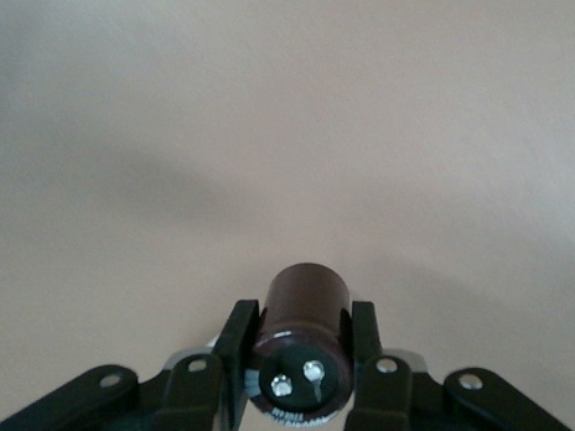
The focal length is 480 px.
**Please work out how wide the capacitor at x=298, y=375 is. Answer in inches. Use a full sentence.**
Width-wise, the capacitor at x=298, y=375 comes in at 1.0 in.

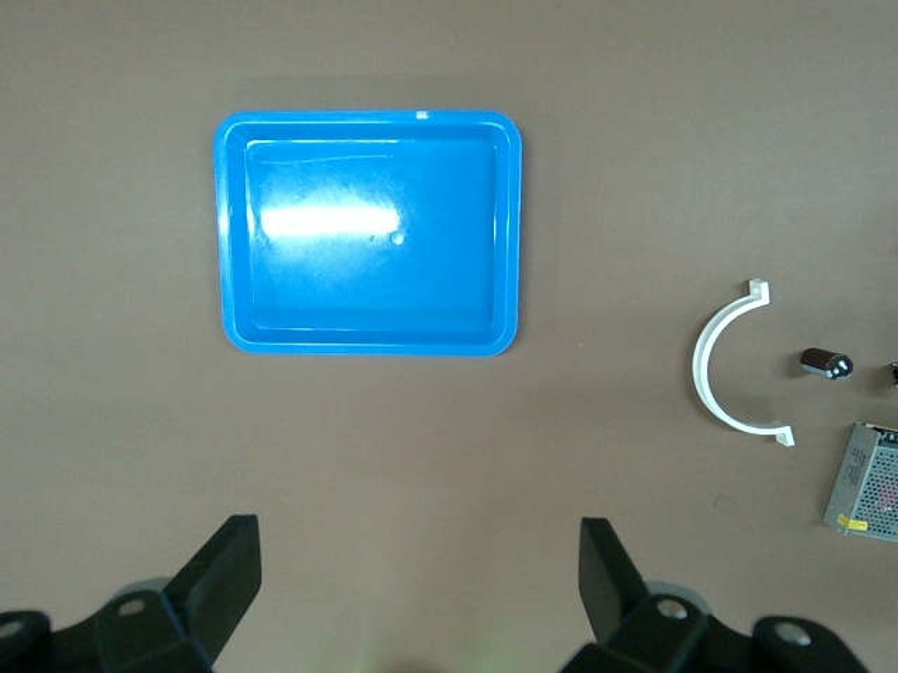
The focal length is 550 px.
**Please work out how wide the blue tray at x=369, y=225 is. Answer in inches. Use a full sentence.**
Width-wise, the blue tray at x=369, y=225 comes in at 13.0 in.

